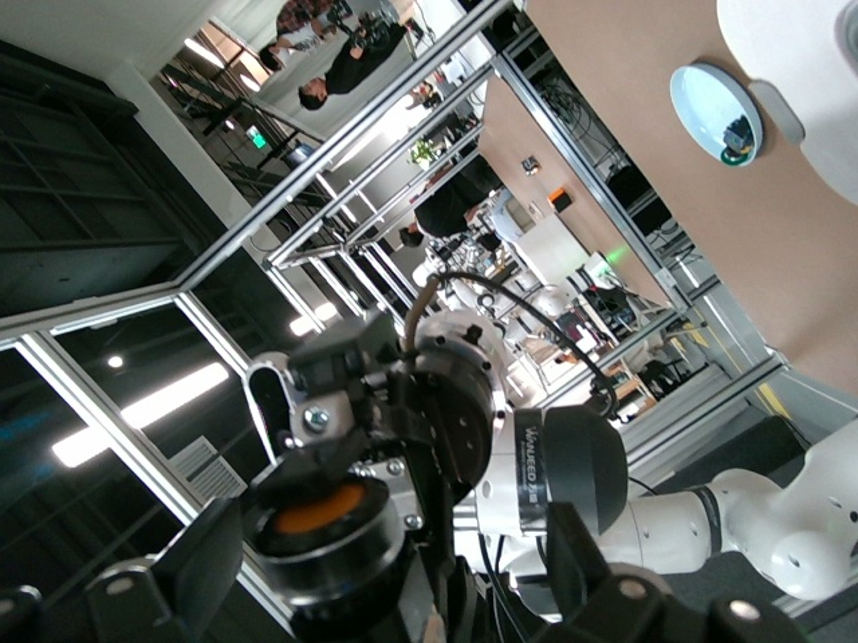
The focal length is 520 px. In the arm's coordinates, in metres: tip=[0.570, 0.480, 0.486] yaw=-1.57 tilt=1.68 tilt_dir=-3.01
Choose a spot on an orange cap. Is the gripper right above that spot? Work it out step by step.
Orange cap: pixel (319, 515)
Spot straight below the gripper: (398, 512)
Gap right in the image ≈ -0.008 m
Gap up in the image ≈ -0.018 m
Image right, in the arm's axes = (cos(yaw), sin(yaw)) = (cos(-1.57), sin(-1.57)) = (0.001, -1.000)
Image up, in the arm's axes = (-sin(yaw), cos(yaw)) = (1.000, 0.001)
Move = gap right × image right + gap up × image up = -0.008 × (0.001, -1.000) + (-0.018) × (1.000, 0.001) = (-0.018, 0.008) m
Target = tip + move = (0.570, 0.480) + (-0.018, 0.008) = (0.552, 0.488) m
Distance to move = √((-0.018)² + 0.008²) = 0.01970 m
Lined up (within 0.02 m)? 0.01970 < 0.02, so yes
